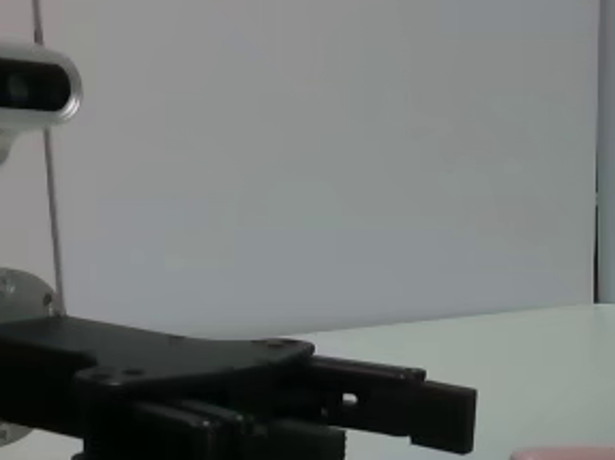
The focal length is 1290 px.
Depth of the spoon at (611, 456) from the viewer?
=> Approximately 46.2 cm.
Is the distance from the camera to point (483, 392) greater than the distance to point (354, 270)? (Y/N)
=> N.
Assess if point (613, 35) is at a larger distance from the camera than point (144, 396). (Y/N)
=> Y.
Distance of point (391, 142) from the lens?
=> Approximately 91.0 cm.
Find the depth of point (260, 20).
=> Approximately 86.6 cm.
